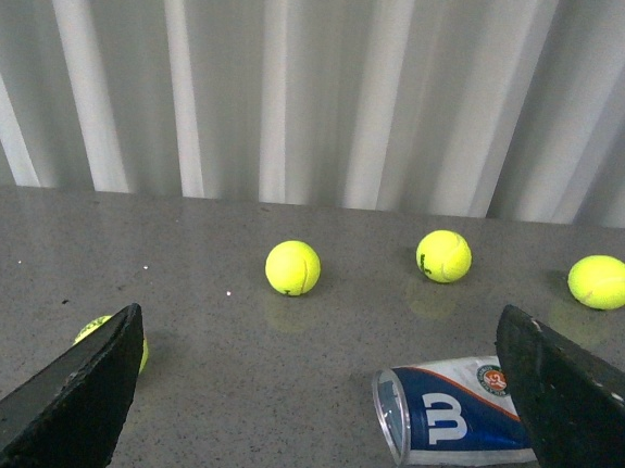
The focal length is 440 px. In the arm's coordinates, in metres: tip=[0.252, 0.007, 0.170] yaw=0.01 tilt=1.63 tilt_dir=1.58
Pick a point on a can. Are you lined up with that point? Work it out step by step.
Can: at (452, 415)
Going straight down, the gripper lands: below the picture
Offset right in the picture ≈ 0.137 m
Offset up in the picture ≈ 0.156 m
Picture right, in the arm's axes = (cos(yaw), sin(yaw)) = (cos(0.01), sin(0.01)) = (1.000, 0.010)
Picture up, in the arm's axes = (-sin(yaw), cos(yaw)) = (-0.010, 1.000)
Move = offset right · picture right + offset up · picture up = 0.137 · (1.000, 0.010) + 0.156 · (-0.010, 1.000) = (0.135, 0.157) m
New position = tip + move = (0.252, 0.007) + (0.135, 0.157) = (0.387, 0.164) m
Length of the move = √(0.135² + 0.157²) = 0.207 m
Lined up (within 0.02 m)? 0.207 ≥ 0.02, so no
